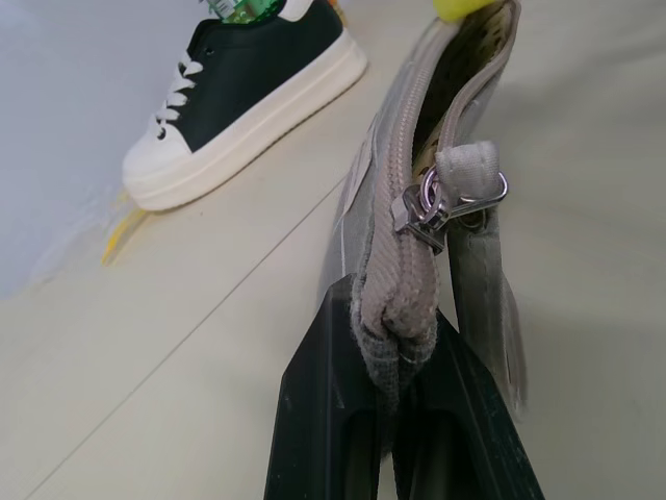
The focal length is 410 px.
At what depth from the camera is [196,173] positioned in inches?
13.97

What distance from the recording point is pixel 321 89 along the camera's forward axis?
0.360 metres

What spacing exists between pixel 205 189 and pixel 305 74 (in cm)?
13.2

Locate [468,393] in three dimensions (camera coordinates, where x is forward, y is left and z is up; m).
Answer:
(0.059, -0.020, -0.020)

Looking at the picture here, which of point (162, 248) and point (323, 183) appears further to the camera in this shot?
point (162, 248)

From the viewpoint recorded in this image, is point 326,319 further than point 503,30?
No

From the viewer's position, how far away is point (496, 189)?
0.070 m

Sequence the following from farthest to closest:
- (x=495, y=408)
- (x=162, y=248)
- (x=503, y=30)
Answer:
(x=162, y=248) → (x=503, y=30) → (x=495, y=408)

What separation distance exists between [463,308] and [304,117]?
311 millimetres

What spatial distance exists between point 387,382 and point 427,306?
0.013 metres

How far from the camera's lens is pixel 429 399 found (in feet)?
0.191

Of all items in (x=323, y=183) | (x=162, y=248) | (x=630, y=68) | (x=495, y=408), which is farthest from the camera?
(x=162, y=248)

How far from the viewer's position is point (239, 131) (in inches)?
13.81

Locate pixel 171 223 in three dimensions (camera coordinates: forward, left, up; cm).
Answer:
(36.6, 14.3, 2.6)

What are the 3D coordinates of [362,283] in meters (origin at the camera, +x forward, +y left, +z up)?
(0.070, -0.005, -0.005)

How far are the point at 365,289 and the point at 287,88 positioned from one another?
32.3 cm

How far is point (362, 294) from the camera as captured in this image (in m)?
0.067

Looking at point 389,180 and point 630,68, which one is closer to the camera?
point 389,180

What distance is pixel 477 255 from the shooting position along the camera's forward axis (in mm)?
80

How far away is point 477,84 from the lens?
0.100 m

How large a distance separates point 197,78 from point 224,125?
0.044 metres

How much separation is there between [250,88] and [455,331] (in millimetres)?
328

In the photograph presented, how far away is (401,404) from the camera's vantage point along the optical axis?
6.3cm
